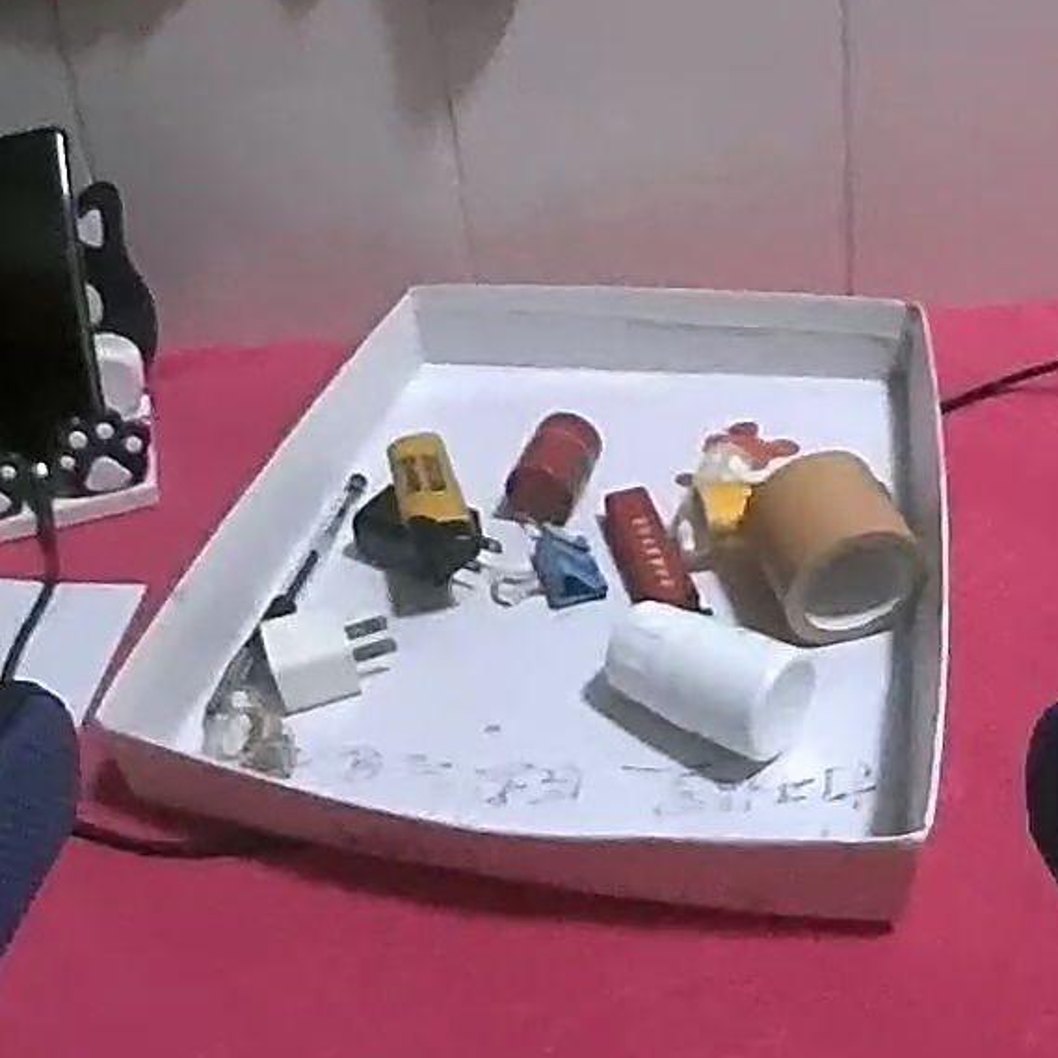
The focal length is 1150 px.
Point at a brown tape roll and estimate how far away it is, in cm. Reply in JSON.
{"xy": [839, 553], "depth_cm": 35.9}
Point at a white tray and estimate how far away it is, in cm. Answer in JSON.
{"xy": [488, 753], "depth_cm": 35.4}
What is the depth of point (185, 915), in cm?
30.9
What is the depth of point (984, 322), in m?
0.568
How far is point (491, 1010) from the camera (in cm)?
27.7
